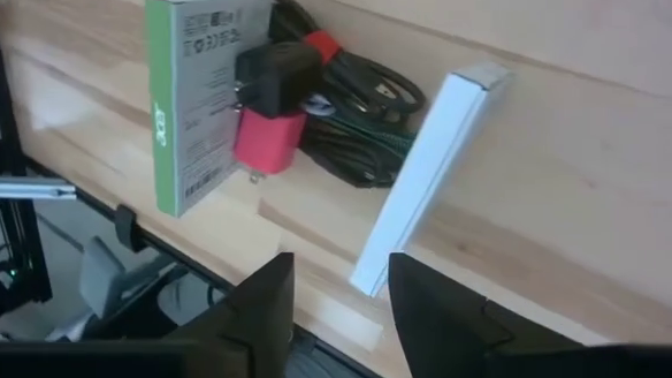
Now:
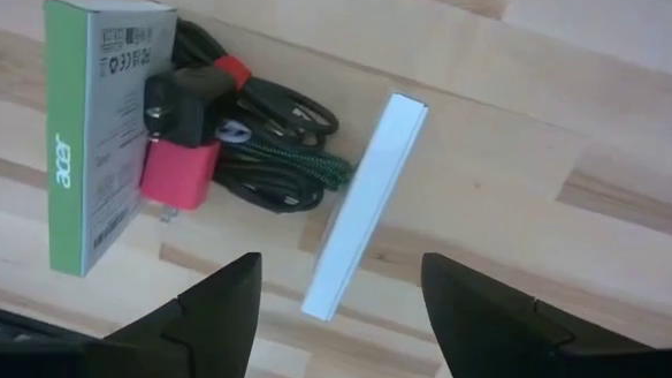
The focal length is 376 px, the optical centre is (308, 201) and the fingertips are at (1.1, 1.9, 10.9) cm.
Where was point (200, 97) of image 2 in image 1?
[278, 73]
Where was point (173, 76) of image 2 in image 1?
[259, 53]
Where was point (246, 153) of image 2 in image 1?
[332, 126]
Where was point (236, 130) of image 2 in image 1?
[322, 104]
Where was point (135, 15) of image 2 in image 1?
[223, 0]
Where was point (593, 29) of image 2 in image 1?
out of view
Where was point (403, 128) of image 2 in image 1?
[456, 114]
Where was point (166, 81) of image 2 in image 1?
[252, 58]
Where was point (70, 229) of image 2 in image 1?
[166, 180]
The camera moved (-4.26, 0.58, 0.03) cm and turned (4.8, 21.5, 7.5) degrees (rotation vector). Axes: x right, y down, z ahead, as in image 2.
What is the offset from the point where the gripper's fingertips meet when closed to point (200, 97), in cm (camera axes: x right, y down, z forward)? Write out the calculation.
In image 1: (278, 73)
Lens distortion: small
Without the rotation = (278, 73) rotated by (-4.8, -21.5, -7.5) degrees = (110, 110)
Shift in x = 110 - 200 = -90 px
Pixels from centre = 110 - 308 = -198 px
Depth = (focal length * move right - pixels from centre * move ahead) / shift = (376 * (-4.26) - (-198) * 0.03) / (-90) = (-1601.76 - (-5.94)) / (-90) = -1595.82 / (-90) = 17.7 cm
Right of the camera = (x - centre x) * depth / focal length = (200 - 308) * 17.7 / 376 = -5.1 cm
Down from the camera = (y - centre y) * depth / focal length = (97 - 201) * 17.7 / 376 = -4.9 cm
Offset = (right, down, depth) - fingertips = (-5.1, -4.9, 17.7) - (1.1, 1.9, 10.9) = (-6.2, -6.8, 6.8) cm
Is that point where the fingertips would close? no
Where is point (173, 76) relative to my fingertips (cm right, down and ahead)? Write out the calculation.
In image 1: (259, 53)
Lens distortion: small
Without the rotation = (259, 53) rotated by (-4.8, -21.5, -7.5) degrees = (84, 89)
Shift in x = 84 - 173 = -89 px
Pixels from centre = 84 - 308 = -224 px
Depth = (focal length * move right - pixels from centre * move ahead) / shift = (376 * (-4.26) - (-224) * 0.03) / (-89) = (-1601.76 - (-6.72)) / (-89) = -1595.04 / (-89) = 17.9 cm
Right of the camera = (x - centre x) * depth / focal length = (173 - 308) * 17.9 / 376 = -6.4 cm
Down from the camera = (y - centre y) * depth / focal length = (76 - 201) * 17.9 / 376 = -6.0 cm
Offset = (right, down, depth) - fingertips = (-6.4, -6.0, 17.9) - (1.1, 1.9, 10.9) = (-7.5, -7.9, 7.0) cm
Is that point where the fingertips would close? no
